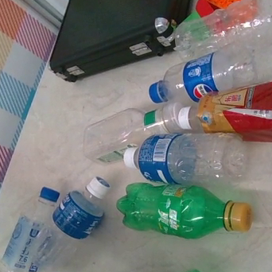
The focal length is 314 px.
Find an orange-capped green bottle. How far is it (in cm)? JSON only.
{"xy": [181, 211], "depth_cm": 33.6}
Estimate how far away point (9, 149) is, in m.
0.799
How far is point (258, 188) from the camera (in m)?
0.350
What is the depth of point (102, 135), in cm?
46.3
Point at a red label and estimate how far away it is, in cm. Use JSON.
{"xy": [245, 111], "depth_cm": 32.5}
